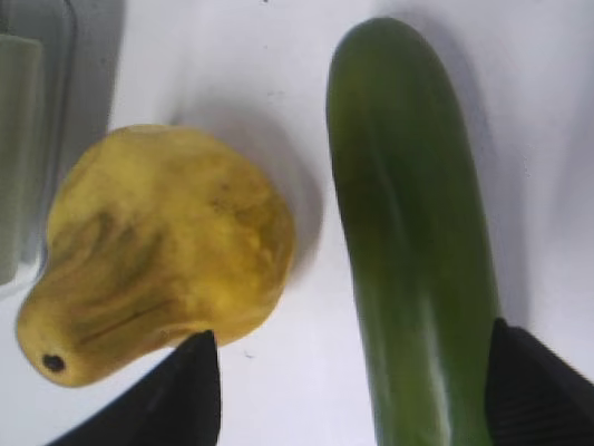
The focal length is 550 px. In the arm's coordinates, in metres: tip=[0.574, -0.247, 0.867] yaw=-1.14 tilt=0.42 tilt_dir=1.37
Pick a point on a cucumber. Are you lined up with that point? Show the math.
Cucumber: pixel (412, 280)
Where the gripper would land: (389, 321)
Offset right in the picture ≈ 0.005 m
Offset up in the picture ≈ 0.012 m
Picture right, in the arm's axes = (cos(yaw), sin(yaw)) = (cos(-1.14), sin(-1.14)) = (0.418, -0.909)
Picture up, in the arm's axes = (-sin(yaw), cos(yaw)) = (0.909, 0.418)
Move = offset right × picture right + offset up × picture up = 0.005 × (0.418, -0.909) + 0.012 × (0.909, 0.418) = (0.013, 0.000) m
New position = tip + move = (0.574, -0.247) + (0.013, 0.000) = (0.587, -0.247) m
Length of the move = √(0.013² + 0.000²) = 0.013 m
Lined up (within 0.02 m)? 0.013 < 0.02, so yes
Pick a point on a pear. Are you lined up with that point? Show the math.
Pear: pixel (168, 257)
Where the gripper would land: (389, 321)
Offset right in the picture ≈ -0.056 m
Offset up in the picture ≈ 0.018 m
Picture right, in the arm's axes = (cos(yaw), sin(yaw)) = (cos(-1.14), sin(-1.14)) = (0.418, -0.909)
Picture up, in the arm's axes = (-sin(yaw), cos(yaw)) = (0.909, 0.418)
Move = offset right × picture right + offset up × picture up = -0.056 × (0.418, -0.909) + 0.018 × (0.909, 0.418) = (-0.007, 0.058) m
New position = tip + move = (0.574, -0.247) + (-0.007, 0.058) = (0.567, -0.189) m
Length of the move = √((-0.007)² + 0.058²) = 0.058 m
Lined up (within 0.02 m)? 0.058 ≥ 0.02, so no
